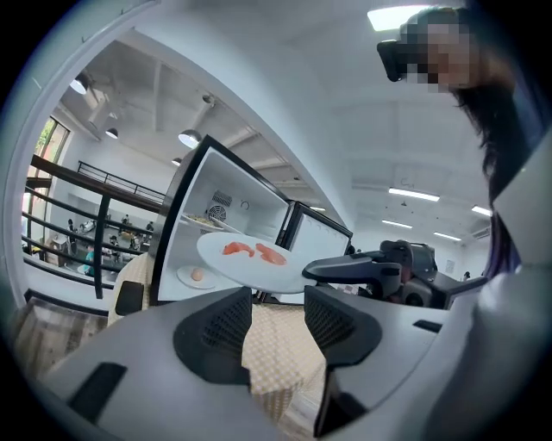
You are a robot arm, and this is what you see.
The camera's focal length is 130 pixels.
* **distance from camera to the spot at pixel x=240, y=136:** 11.7 ft
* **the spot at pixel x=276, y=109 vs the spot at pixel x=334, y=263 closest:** the spot at pixel x=334, y=263
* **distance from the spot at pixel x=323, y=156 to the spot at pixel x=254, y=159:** 9.5 ft
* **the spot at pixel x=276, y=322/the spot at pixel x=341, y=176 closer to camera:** the spot at pixel x=276, y=322
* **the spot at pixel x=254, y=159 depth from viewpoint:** 14.5 ft
